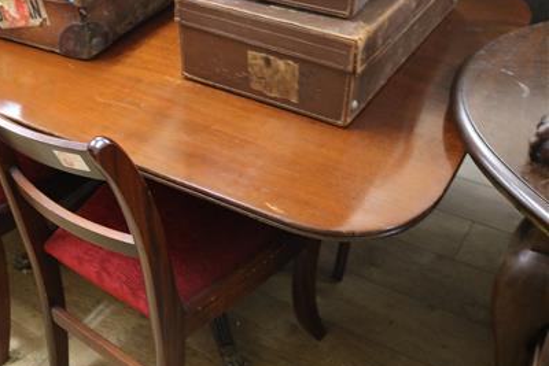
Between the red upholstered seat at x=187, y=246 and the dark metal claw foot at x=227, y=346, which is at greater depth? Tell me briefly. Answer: The dark metal claw foot is the farther one.
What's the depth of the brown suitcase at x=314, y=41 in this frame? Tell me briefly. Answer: 1.67 m.
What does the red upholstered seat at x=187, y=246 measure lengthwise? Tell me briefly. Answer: Approximately 0.45 m.
